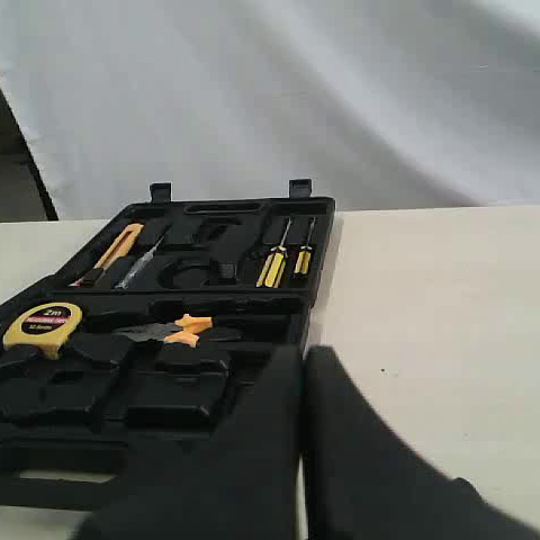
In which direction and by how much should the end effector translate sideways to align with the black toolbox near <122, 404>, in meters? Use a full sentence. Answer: The arm's lateral step to align the jaws with the black toolbox near <122, 404> is 0.120 meters to the left.
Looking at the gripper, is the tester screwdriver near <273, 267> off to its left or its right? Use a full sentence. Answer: To grasp the tester screwdriver near <273, 267>, the jaws have to slide left.
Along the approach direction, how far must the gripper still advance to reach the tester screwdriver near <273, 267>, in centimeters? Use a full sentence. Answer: Along the gripper's pointing direction, the tester screwdriver near <273, 267> lies ahead of the fingertips by 40.5 centimeters.
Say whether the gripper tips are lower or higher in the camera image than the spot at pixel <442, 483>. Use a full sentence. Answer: The gripper tips are higher in the camera image.
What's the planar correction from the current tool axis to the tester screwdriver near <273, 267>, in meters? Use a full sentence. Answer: Aligning the claw with the tester screwdriver near <273, 267> in the gripper's frame takes 0.012 meters to the left and 0.137 meters down.
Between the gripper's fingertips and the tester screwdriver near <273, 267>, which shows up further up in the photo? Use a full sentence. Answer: In the photo, the tester screwdriver near <273, 267> appears further up.
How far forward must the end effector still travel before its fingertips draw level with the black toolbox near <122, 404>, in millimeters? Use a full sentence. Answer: The forward distance from the fingertips along the tool axis to the black toolbox near <122, 404> is 240 millimeters.
